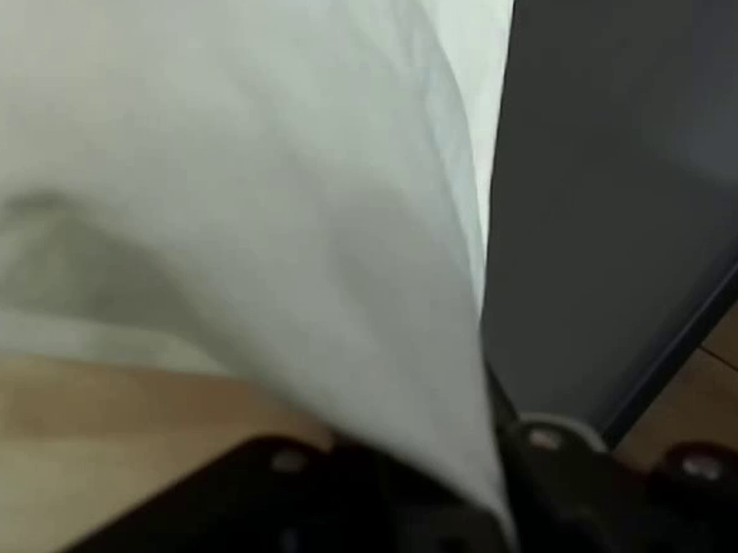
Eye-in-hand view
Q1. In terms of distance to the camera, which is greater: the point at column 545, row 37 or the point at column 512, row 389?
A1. point at column 512, row 389

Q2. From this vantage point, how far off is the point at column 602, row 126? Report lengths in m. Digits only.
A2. 1.78

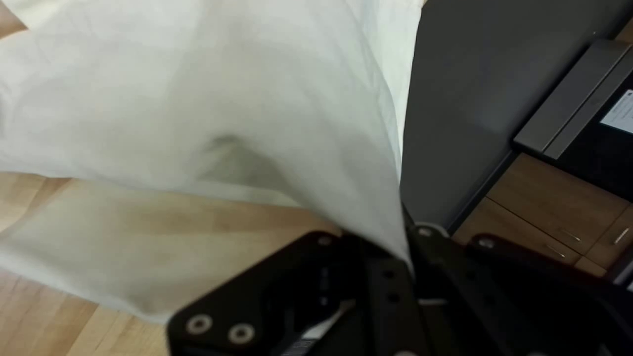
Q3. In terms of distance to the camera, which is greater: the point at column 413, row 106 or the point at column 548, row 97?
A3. point at column 548, row 97

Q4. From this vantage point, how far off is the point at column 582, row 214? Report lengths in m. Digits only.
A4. 1.79

